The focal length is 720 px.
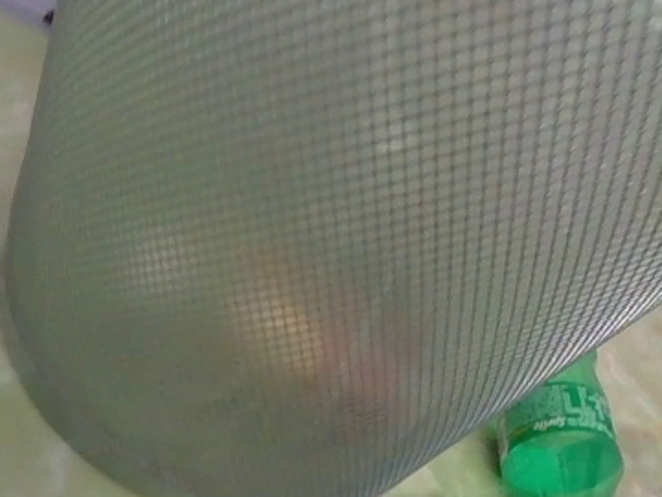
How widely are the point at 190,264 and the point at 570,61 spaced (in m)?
0.114

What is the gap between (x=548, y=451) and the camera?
1.137ft

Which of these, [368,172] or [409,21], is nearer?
[409,21]

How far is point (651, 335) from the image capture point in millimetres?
573

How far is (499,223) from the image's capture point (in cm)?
16.4

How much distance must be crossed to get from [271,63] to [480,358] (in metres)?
0.101

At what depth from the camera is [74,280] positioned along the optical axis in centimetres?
23.6

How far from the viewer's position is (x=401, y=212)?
0.551 ft

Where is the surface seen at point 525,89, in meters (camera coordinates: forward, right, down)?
(0.139, 0.037, -0.030)

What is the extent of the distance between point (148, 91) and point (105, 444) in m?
0.139

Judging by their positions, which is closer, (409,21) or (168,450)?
(409,21)

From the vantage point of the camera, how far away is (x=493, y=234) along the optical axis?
167mm

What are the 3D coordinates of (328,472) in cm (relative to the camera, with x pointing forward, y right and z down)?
(25.7, -0.1, 8.1)

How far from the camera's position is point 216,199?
0.185 meters

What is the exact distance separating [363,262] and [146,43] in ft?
0.239

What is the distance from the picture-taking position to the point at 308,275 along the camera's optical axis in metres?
0.188

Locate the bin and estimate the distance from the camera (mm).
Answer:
(412,201), 165 mm
